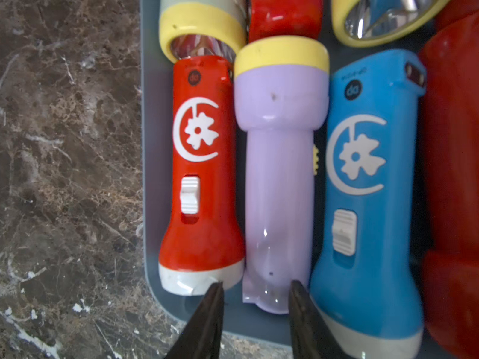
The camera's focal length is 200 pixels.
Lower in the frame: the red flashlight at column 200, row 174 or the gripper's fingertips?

the gripper's fingertips

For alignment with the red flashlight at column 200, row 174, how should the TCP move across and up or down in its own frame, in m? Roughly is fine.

left: 0.03 m and up: 0.04 m

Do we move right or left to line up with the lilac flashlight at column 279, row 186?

right

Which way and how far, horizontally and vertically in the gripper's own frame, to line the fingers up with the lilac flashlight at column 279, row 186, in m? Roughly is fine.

right: 0.01 m and up: 0.04 m

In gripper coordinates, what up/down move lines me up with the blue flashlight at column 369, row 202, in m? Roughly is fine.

up: 0.04 m

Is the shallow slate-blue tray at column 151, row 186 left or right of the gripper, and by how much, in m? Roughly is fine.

left: 0.06 m

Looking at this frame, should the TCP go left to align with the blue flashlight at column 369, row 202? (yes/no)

no

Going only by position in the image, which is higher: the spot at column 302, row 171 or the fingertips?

the spot at column 302, row 171

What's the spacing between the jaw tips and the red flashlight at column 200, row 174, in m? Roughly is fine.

0.06 m

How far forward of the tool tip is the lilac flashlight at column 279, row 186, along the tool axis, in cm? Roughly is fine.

2 cm

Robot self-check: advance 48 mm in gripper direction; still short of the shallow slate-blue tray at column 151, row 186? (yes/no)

no

